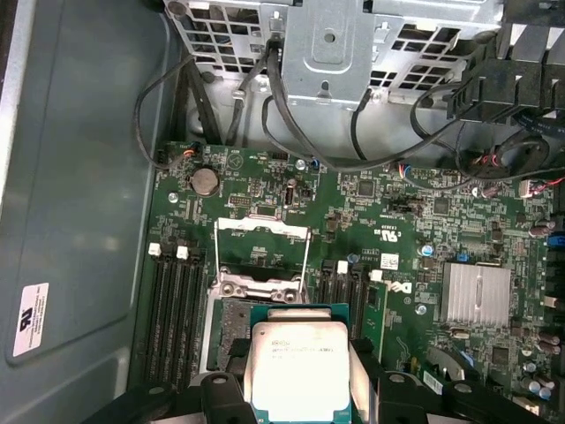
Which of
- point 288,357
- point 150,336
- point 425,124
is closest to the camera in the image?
point 288,357

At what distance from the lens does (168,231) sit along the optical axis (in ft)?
0.88

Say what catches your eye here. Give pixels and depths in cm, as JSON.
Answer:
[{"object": "cpu cover", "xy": [262, 225], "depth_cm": 26.5}, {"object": "finned silver heat sink", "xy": [474, 297], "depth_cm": 24.9}, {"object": "green motherboard", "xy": [397, 213], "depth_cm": 26.5}]

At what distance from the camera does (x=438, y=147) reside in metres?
0.28

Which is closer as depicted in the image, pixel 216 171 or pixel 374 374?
pixel 374 374

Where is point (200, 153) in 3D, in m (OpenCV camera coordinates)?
(-0.062, -0.049, 0.272)

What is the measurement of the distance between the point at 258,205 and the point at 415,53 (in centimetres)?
15.0

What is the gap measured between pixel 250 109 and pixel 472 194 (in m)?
0.19

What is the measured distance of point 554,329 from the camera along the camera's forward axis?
0.835 ft

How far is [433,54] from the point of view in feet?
0.74

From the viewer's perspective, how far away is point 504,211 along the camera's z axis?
0.26m

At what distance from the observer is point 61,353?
0.593ft

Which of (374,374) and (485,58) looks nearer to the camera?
(374,374)

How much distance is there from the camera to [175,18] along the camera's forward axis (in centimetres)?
21.7

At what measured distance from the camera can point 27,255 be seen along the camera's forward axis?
0.490 ft

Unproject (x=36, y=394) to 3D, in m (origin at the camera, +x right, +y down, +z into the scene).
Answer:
(-0.116, 0.085, 0.165)

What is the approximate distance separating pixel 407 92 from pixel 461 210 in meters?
0.10

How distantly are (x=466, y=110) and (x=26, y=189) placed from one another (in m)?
0.23
